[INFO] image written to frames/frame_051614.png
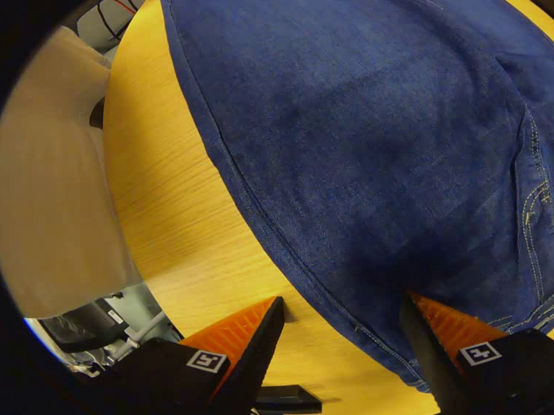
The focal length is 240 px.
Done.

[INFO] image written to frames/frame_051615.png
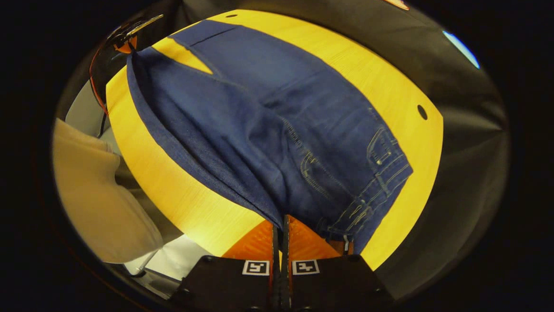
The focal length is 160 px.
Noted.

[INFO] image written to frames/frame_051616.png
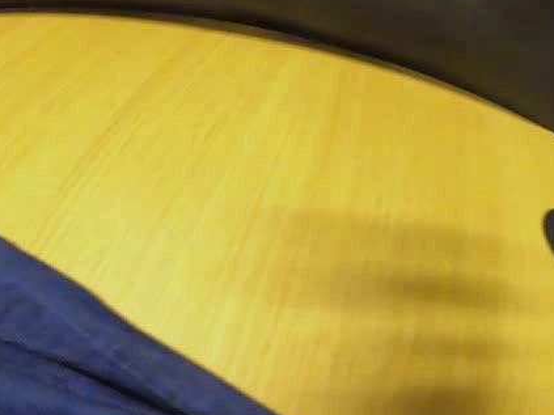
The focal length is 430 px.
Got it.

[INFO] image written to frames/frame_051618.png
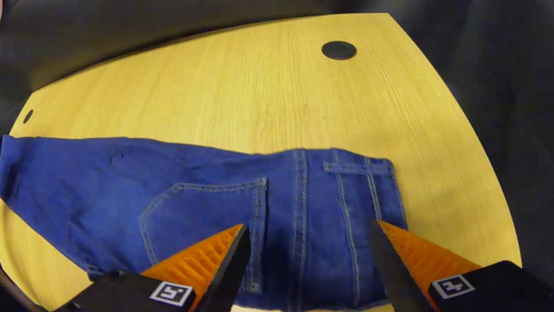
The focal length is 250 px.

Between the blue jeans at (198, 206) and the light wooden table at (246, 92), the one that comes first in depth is the blue jeans.
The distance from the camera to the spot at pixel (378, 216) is 18.0 cm.
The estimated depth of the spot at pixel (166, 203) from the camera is 21.7 cm.
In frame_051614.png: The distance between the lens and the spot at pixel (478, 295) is 10.5 cm.
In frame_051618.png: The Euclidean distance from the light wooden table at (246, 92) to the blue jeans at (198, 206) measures 17.8 cm.
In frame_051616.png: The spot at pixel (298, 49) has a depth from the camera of 32.8 cm.
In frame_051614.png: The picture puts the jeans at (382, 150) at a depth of 11.7 cm.
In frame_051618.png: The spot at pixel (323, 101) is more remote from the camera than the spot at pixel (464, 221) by 10.8 cm.
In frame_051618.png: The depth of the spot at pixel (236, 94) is 31.4 cm.
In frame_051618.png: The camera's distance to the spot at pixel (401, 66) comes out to 29.8 cm.
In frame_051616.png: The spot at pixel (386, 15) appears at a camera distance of 30.1 cm.
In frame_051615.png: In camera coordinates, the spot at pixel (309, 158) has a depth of 23.6 cm.
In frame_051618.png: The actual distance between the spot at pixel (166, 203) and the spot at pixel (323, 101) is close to 21.8 cm.
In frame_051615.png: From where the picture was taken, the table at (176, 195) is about 26.2 cm away.
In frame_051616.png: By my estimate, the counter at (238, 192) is 21.6 cm from the camera.
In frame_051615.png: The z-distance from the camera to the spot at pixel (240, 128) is 23.1 cm.
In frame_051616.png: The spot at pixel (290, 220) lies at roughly 20.9 cm from the camera.
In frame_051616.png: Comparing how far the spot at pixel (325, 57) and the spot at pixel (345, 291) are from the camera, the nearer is the spot at pixel (345, 291).
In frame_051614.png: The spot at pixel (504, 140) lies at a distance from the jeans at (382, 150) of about 8.8 cm.
